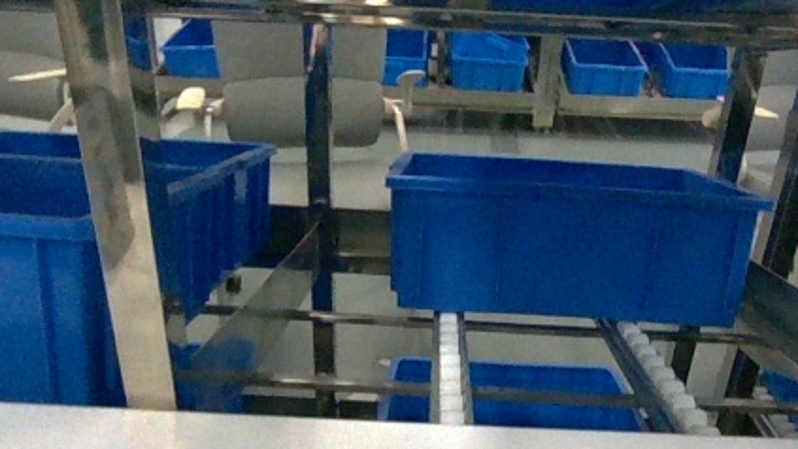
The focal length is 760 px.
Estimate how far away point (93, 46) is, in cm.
42.8
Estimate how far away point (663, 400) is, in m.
0.762
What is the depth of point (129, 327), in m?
0.514
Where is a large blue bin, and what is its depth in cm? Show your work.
Position in the image: (493, 234)
Edges: (392, 229), (750, 248)
Size in the image = √((750 - 392)² + (248 - 229)²) = 359 px
True size ≈ 44.1 cm
Distance = focal length × true size / size in the image = 760 × 44.1 / 359 = 93.4 cm
